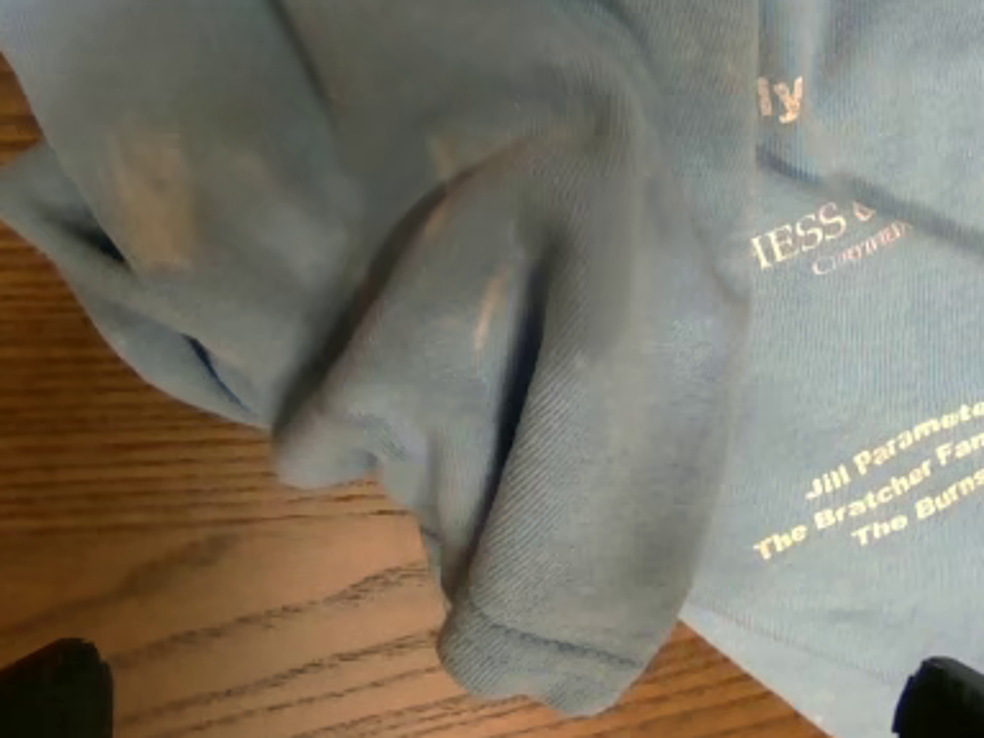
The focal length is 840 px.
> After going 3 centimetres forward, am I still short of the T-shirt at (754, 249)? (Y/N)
Y
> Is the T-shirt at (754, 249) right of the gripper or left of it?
For the T-shirt at (754, 249), it's right.
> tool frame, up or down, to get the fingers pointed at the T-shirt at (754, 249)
It's up in the gripper's frame.
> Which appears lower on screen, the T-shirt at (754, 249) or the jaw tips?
In the shot, the jaw tips appear lower than the T-shirt at (754, 249).
